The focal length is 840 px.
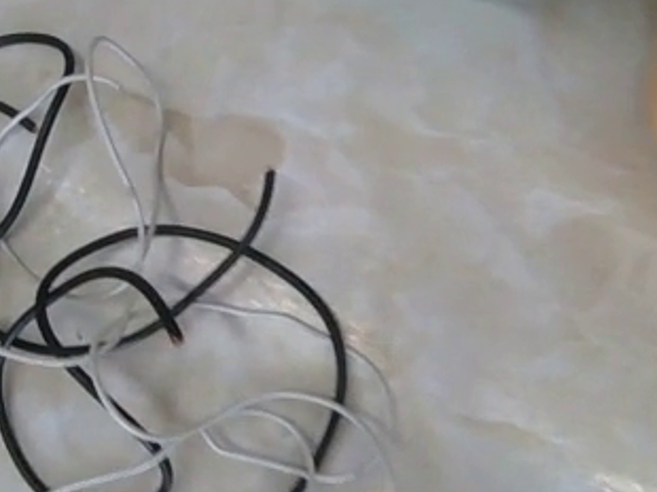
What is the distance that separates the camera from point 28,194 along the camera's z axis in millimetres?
255

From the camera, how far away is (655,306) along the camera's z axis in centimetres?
23.5

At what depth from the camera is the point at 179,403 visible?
24.5 centimetres

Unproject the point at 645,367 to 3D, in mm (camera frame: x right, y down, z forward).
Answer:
(84, 33, 233)

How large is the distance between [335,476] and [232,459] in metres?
0.03

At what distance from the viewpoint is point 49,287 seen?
24.7 centimetres

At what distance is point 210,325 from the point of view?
0.25 m

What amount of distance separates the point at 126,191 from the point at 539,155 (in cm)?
12.2

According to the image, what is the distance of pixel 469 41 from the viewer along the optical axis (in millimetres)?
246

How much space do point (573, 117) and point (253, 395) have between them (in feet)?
0.40

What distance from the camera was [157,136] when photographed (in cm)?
25.2

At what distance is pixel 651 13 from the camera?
0.793 ft

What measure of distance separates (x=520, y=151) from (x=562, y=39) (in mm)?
35

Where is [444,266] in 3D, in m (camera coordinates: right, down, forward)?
(0.032, 0.006, 0.241)

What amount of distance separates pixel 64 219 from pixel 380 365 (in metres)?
0.11

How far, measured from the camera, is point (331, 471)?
9.40 inches

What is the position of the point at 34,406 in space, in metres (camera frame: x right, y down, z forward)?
(-0.090, 0.049, 0.249)

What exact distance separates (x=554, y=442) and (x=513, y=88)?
99 mm
